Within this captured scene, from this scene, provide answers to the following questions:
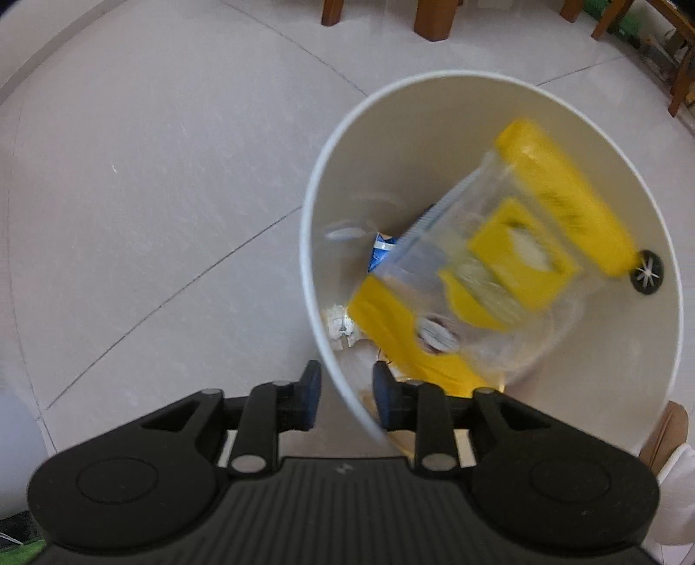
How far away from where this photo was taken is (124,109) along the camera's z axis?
1.648ft

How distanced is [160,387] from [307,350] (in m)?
0.199

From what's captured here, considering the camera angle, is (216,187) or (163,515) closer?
(163,515)

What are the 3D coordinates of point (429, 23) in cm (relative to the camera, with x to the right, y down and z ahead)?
(16.6, -58.0, 50.4)

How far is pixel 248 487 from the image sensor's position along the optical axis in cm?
5.4

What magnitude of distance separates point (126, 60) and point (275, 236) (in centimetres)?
82.0

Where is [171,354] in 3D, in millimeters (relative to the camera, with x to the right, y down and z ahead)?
(-226, 76, 363)

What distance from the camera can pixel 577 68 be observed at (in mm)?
553

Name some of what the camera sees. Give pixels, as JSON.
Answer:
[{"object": "white round trash bin", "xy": [434, 80]}, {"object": "blue wrapper", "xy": [382, 254]}]

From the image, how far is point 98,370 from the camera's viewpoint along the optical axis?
14.16 inches

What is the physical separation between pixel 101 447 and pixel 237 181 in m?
0.435

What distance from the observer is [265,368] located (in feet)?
1.186

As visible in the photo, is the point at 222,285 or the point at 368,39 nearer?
the point at 222,285

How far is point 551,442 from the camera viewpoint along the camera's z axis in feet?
0.205

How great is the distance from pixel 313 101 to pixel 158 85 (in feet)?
1.279

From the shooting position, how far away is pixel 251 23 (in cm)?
56.3

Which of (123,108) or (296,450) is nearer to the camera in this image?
(296,450)

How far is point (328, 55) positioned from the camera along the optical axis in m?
0.525
